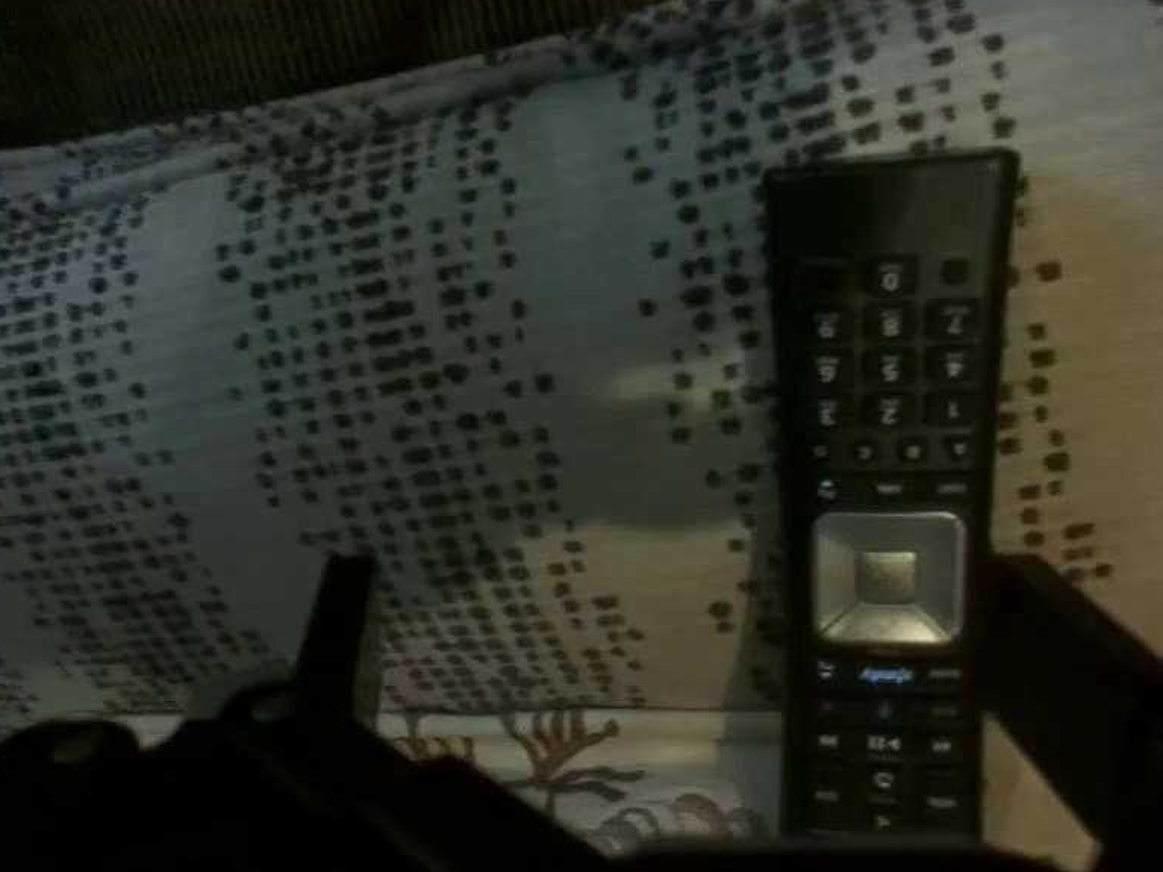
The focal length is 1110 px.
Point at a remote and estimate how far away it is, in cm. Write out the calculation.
Position in the image: (892, 397)
Endpoints: (777, 495), (992, 495)
Apparent span = 992 - 777 = 215 px
Physical span ≈ 4.7 cm
Distance = focal length * physical span / apparent span = 1110 * 4.7 / 215 = 24.3 cm
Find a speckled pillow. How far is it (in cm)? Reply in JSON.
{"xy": [408, 333], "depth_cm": 29.1}
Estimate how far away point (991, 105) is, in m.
0.241
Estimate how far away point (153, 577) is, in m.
0.352
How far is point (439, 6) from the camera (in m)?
0.411
